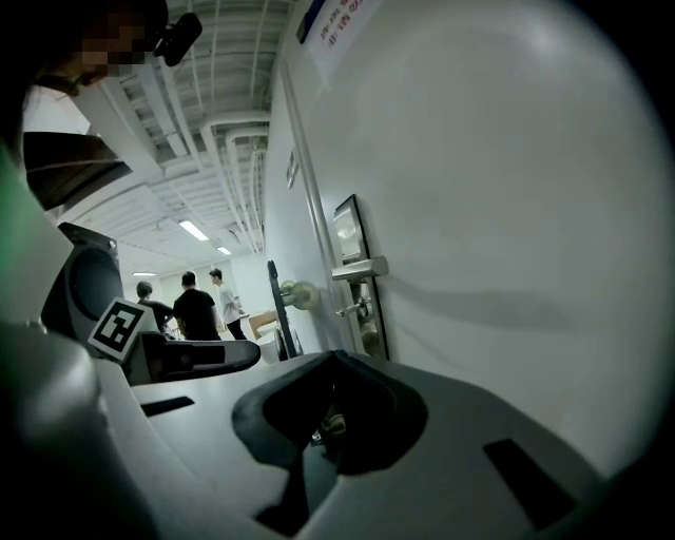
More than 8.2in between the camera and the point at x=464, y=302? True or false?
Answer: False.
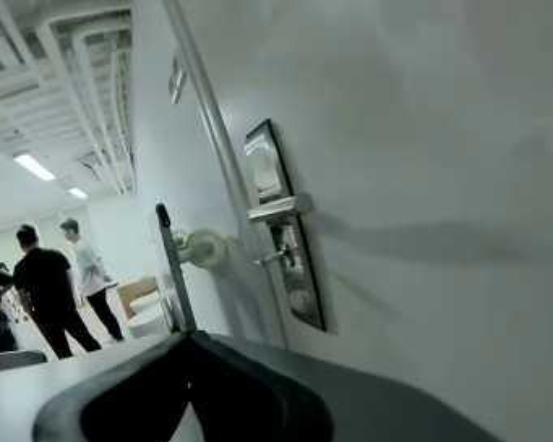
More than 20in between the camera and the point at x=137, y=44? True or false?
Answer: True.
